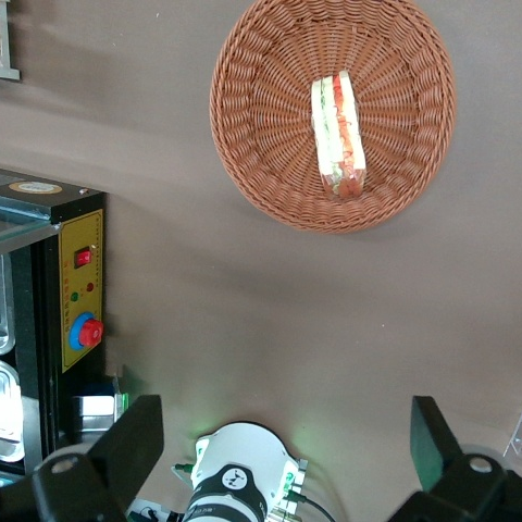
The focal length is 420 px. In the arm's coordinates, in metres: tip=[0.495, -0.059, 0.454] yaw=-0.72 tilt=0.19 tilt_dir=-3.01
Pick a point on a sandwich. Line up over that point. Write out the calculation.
Sandwich: pixel (337, 134)
Spot straight below the gripper: (350, 209)
Offset right in the image ~ -0.011 m
Offset up in the image ~ 0.096 m
Image right, in the arm's axes = (cos(yaw), sin(yaw)) = (cos(-0.72), sin(-0.72)) = (0.752, -0.659)
Image up, in the arm's axes = (-sin(yaw), cos(yaw)) = (0.659, 0.752)
Move = offset right * image right + offset up * image up = -0.011 * (0.752, -0.659) + 0.096 * (0.659, 0.752) = (0.055, 0.079) m
Goal = tip + move = (0.495, -0.059) + (0.055, 0.079) = (0.550, 0.020) m
Distance to move = sqrt(0.055**2 + 0.079**2) = 0.096 m
Lined up to begin with (within 0.02 m)? 0.096 >= 0.02, so no
